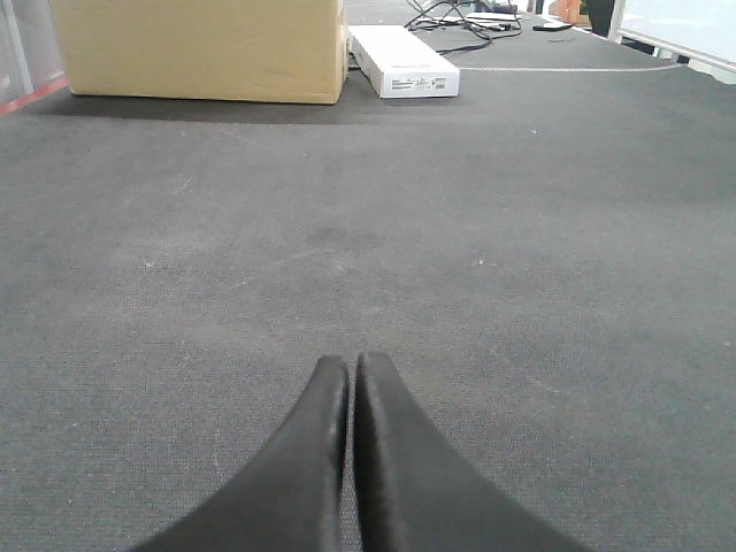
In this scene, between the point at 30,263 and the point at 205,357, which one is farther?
the point at 30,263

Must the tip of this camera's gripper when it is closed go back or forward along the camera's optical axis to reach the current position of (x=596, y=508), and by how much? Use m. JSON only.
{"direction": "forward", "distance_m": 0.159}

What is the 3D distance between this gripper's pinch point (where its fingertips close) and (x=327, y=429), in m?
0.034

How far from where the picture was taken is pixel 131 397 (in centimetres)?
34.1

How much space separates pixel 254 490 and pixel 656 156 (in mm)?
802

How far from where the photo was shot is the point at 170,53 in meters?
0.932

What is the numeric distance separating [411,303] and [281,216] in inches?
7.64

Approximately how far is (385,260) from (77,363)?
0.247 m

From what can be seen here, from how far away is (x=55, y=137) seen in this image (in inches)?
30.94

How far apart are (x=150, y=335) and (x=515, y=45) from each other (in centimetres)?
144.7

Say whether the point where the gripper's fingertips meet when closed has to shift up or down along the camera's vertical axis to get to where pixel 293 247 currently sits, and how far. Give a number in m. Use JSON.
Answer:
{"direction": "up", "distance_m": 0.033}

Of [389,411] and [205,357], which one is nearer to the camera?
[389,411]

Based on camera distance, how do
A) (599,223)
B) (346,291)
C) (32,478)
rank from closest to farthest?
(32,478) → (346,291) → (599,223)

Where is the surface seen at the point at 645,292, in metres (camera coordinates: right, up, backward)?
(0.228, -0.032, -0.449)

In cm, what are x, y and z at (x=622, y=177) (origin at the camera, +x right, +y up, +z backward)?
(31.7, 8.7, -67.8)

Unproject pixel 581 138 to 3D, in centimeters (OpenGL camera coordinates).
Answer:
(32.2, 16.0, -81.4)

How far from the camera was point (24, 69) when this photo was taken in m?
0.956

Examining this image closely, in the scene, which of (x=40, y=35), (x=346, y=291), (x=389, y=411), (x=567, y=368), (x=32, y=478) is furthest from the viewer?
(x=40, y=35)

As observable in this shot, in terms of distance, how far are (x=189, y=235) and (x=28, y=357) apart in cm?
18.7

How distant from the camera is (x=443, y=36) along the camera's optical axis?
1694mm

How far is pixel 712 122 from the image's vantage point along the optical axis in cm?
89.2

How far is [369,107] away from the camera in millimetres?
957

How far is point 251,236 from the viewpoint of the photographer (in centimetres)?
53.0

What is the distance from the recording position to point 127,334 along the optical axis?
1.297 ft

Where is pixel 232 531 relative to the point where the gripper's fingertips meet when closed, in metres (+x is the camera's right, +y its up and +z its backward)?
(-0.013, 0.001, 0.060)

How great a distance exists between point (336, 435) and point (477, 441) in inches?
9.84

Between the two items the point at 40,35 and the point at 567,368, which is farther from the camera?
the point at 40,35
